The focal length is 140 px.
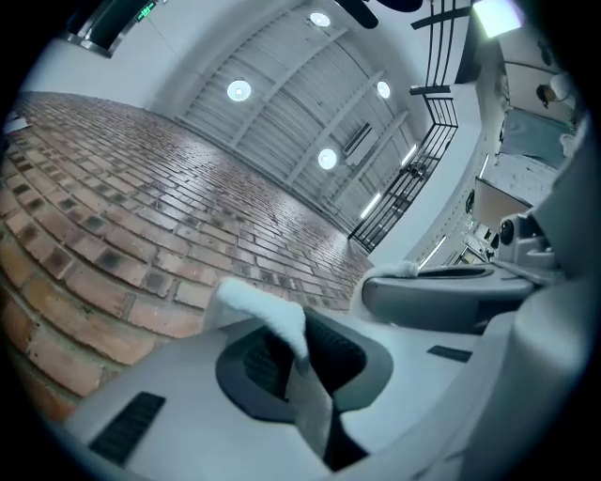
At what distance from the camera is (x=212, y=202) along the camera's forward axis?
21.92 inches

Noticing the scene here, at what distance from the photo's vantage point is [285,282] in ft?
1.498

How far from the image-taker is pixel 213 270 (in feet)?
0.998

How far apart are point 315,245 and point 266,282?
2.300 ft

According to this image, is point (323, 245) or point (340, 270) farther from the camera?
point (323, 245)

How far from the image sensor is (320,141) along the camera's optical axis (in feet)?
12.714

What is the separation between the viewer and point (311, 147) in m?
3.927

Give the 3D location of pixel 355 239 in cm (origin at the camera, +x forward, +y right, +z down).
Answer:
(364.5, 150.1, 4.1)

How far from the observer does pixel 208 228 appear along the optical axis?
40.6 centimetres

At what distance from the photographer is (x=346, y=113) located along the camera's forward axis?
138.10 inches

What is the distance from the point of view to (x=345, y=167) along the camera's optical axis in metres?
4.633

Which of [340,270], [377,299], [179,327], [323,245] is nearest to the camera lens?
[377,299]

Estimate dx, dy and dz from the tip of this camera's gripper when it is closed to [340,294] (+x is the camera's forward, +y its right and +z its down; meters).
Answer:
(0.529, 0.189, 0.221)

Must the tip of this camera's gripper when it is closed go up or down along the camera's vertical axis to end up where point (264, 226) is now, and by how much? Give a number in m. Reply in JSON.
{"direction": "up", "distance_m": 0.109}

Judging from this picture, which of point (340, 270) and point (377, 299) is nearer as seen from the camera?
point (377, 299)

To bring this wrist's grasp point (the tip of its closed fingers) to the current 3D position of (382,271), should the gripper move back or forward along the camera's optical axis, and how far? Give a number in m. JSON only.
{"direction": "back", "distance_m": 0.019}

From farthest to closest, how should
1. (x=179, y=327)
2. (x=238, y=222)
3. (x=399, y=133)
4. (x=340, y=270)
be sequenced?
(x=399, y=133) > (x=340, y=270) > (x=238, y=222) > (x=179, y=327)

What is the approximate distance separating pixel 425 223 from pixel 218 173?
338.8 centimetres

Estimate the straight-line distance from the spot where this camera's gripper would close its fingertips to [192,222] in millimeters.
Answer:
440

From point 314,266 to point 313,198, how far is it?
4477 millimetres

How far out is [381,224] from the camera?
3.405 m

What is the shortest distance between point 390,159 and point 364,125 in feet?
6.321

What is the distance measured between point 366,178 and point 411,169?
7.027ft

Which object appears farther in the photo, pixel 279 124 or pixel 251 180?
pixel 279 124

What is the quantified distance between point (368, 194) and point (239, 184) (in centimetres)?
572.8

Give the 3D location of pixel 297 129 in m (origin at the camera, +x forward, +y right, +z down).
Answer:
(3.553, -0.064, -3.177)

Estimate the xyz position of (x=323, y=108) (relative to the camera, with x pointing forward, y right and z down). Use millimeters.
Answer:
(3380, 730, -3918)
